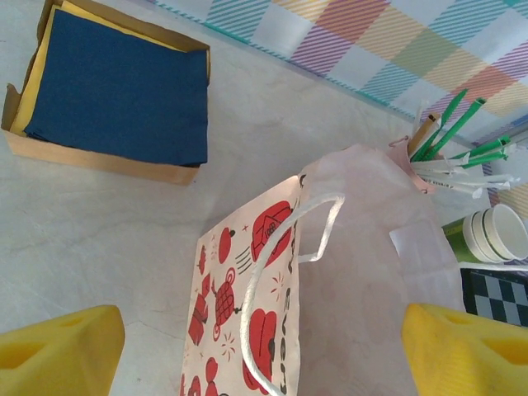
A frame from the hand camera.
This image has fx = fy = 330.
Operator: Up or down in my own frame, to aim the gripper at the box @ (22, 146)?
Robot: Down.
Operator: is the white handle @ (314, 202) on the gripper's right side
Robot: Yes.
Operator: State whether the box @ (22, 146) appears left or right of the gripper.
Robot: Left.
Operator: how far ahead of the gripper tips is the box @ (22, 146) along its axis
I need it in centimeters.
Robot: Approximately 27.2 cm.
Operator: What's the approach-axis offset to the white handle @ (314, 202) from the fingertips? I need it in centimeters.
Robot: Approximately 10.5 cm.
